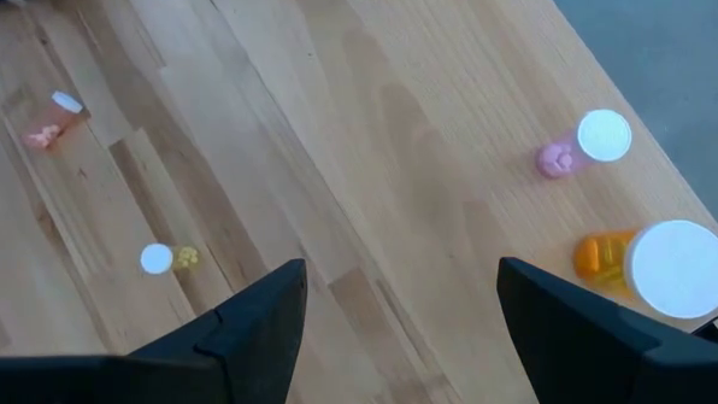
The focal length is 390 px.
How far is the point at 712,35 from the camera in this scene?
3.990ft

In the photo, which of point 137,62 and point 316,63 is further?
point 137,62

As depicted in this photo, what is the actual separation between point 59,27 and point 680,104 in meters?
1.56

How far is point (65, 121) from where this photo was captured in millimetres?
437

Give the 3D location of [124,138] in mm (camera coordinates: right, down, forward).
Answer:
(-253, -69, 430)

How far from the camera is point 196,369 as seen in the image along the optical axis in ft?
0.17

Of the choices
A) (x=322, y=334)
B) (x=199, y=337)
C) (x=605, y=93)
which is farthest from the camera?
(x=322, y=334)

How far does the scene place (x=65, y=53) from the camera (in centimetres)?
44.6

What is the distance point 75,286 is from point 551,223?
0.46m

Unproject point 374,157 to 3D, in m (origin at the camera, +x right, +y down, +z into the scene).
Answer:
(0.010, -0.029, 0.258)

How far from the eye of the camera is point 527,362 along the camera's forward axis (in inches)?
3.54

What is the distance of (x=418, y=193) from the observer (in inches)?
9.98

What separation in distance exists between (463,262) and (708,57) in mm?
1515

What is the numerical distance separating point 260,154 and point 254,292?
0.35 metres

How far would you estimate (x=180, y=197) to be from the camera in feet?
1.37

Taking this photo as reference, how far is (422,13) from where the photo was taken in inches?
10.43

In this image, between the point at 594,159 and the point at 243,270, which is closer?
the point at 594,159

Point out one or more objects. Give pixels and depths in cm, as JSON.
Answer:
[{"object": "pink bottle", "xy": [576, 142], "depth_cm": 19.2}, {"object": "orange bottle", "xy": [653, 265], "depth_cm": 17.7}]
